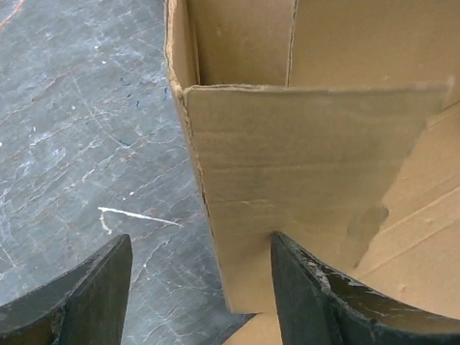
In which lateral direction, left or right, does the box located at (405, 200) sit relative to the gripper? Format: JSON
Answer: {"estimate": "right"}
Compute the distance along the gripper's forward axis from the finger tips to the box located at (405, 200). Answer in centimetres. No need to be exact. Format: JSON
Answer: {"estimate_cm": 8}
